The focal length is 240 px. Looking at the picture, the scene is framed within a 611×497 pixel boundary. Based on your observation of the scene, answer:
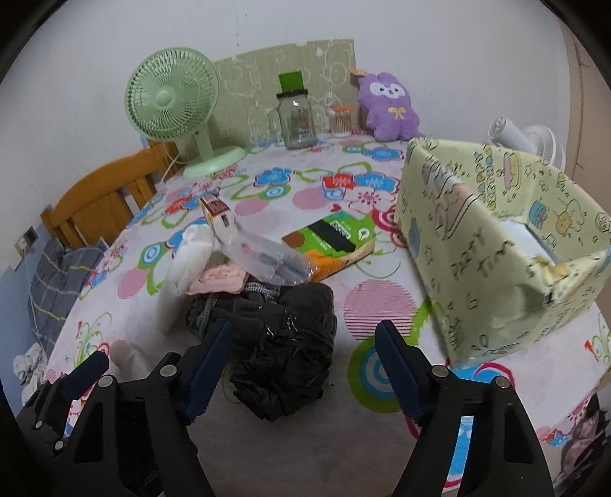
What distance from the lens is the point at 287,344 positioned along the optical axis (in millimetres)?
125

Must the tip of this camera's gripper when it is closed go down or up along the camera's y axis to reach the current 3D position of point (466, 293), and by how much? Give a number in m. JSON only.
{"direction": "up", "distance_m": 0.020}

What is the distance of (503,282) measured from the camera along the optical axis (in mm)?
71

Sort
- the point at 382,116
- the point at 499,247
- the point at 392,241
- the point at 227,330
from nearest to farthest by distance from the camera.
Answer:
1. the point at 499,247
2. the point at 227,330
3. the point at 392,241
4. the point at 382,116

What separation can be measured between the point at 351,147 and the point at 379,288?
1.255ft

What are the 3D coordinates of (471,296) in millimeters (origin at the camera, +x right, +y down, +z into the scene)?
(85, 17, 96)

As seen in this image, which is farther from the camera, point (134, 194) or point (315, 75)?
point (134, 194)

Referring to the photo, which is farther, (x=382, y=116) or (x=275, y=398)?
(x=382, y=116)

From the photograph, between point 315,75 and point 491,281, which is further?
point 315,75

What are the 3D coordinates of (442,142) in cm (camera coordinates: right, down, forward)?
(11.7, -10.1, 15.5)

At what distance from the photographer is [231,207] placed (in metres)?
0.331

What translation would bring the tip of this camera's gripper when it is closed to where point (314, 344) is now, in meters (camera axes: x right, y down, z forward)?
(0.005, 0.011, 0.000)

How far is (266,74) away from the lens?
47.2cm

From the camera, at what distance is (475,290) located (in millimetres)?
93

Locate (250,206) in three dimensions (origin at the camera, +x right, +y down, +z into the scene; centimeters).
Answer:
(-7.6, -7.9, 32.1)

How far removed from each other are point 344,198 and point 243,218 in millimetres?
135

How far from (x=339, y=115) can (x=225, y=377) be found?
22.49 inches

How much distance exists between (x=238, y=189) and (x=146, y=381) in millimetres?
363

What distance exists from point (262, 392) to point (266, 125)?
651 mm

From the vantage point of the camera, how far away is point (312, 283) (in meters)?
0.169

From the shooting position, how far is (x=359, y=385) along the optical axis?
131 mm

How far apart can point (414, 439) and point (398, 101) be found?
60.3 centimetres

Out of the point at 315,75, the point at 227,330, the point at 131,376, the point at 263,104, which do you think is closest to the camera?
the point at 227,330

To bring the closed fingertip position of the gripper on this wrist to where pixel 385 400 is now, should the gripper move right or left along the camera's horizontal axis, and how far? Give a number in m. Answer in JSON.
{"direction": "right", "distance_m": 0.049}

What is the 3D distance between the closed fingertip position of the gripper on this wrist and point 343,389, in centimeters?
5.0

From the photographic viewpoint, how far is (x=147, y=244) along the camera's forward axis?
302 mm

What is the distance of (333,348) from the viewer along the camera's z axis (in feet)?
0.504
